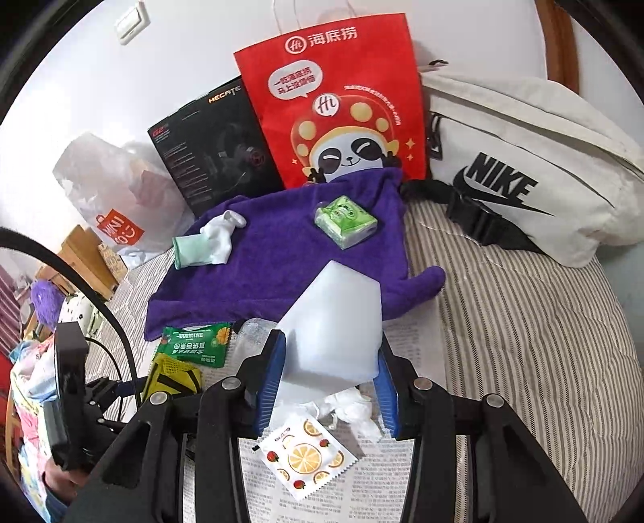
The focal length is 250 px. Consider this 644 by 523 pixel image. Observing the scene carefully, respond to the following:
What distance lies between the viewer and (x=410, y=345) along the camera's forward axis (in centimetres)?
20.8

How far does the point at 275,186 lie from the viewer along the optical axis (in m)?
0.393

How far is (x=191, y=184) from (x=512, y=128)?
50.6cm

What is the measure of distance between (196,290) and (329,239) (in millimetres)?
208

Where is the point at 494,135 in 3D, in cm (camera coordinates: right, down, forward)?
(19.4, -16.0, 20.4)

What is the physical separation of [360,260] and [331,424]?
0.180 meters

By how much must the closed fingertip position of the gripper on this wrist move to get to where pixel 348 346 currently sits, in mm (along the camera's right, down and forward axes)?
(7, -8, -34)

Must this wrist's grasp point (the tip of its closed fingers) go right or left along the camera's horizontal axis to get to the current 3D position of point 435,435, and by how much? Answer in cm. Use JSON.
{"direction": "right", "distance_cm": 2.8}

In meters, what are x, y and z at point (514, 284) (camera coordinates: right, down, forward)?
(0.205, 0.012, 0.215)

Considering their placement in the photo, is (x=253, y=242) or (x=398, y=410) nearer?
(x=398, y=410)

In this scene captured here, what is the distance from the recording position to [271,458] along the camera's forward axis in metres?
0.161

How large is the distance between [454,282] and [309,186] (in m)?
0.248

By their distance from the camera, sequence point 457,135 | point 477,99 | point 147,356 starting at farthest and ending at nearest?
1. point 147,356
2. point 457,135
3. point 477,99

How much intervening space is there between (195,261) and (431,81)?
16.14 inches

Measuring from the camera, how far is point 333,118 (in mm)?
288

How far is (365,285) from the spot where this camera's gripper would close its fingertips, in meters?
0.037

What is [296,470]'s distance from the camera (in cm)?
15.2

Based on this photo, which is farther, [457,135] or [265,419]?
[457,135]

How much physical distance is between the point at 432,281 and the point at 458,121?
0.211m

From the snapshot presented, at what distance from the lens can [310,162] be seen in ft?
1.122

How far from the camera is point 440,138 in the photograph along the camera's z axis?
0.892ft

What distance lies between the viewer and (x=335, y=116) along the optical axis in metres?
0.286

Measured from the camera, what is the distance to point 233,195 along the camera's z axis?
409mm

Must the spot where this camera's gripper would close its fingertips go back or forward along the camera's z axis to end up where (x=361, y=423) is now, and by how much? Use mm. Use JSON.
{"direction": "forward", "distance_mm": 45}

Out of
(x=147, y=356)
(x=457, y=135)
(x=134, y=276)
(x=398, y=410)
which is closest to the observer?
(x=398, y=410)

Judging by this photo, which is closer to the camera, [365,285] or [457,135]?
[365,285]

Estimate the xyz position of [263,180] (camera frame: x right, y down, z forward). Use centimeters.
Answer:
(-10.7, -15.6, 38.6)
